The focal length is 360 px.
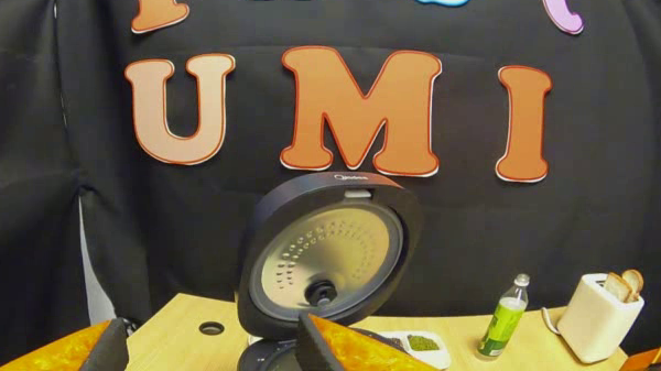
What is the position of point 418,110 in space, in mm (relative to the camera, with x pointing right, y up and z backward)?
(210, 186, -779)

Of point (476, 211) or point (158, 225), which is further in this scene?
point (158, 225)

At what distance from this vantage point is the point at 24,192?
62.7 centimetres

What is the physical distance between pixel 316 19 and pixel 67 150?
2.655 ft

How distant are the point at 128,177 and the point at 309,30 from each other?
690 mm

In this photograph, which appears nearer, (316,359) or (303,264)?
(316,359)

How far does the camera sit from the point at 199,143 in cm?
81.2

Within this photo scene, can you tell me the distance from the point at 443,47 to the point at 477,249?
0.547 metres

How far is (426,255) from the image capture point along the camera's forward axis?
832mm

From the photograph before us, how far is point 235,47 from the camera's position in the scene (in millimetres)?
754

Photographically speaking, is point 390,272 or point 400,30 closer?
point 390,272

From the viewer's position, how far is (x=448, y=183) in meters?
0.809

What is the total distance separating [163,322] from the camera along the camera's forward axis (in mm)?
673

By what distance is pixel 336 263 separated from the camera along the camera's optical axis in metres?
0.433

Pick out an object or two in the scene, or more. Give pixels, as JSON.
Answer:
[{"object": "bottle", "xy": [504, 317]}]

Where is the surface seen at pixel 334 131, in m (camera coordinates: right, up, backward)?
(0.012, 0.135, -0.785)

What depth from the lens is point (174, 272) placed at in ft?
3.103

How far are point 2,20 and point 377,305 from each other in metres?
1.134
